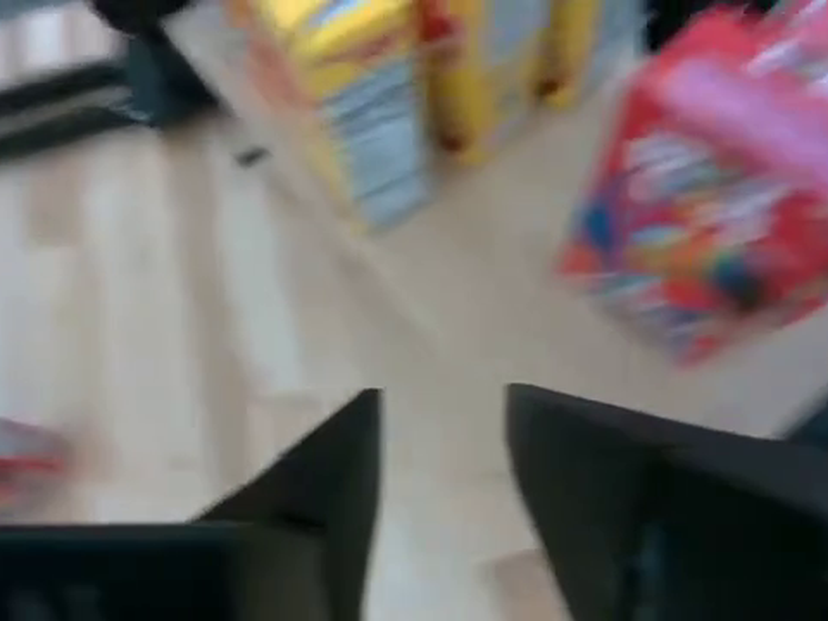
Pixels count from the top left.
Horizontally in the photo, is the path from the red cereal box at (758, 200) to the yellow box at (482, 33) to the right or to the left?
Left.

To bring the yellow box at (482, 33) over to the red cereal box at (758, 200), does the robot need to move it down or up in the image?
Down.

